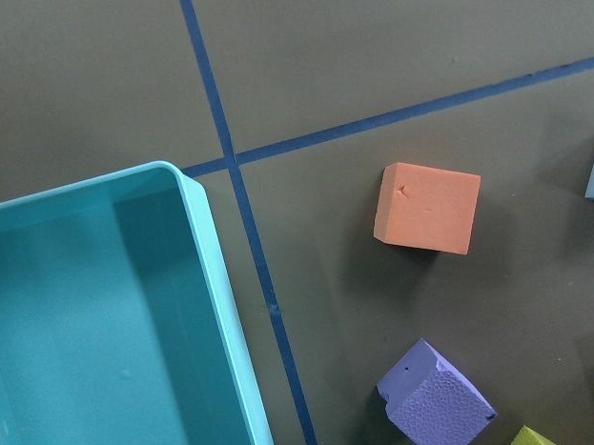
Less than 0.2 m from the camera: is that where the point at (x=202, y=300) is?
No.
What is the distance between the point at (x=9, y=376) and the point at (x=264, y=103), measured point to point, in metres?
0.330 m.
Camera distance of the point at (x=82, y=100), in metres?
0.381 m.
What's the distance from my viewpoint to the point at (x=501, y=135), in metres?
0.381 m.
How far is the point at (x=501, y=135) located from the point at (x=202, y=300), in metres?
0.295 m.
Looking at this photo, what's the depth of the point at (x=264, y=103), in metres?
0.380 m.
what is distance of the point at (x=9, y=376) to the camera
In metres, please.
0.392 m.
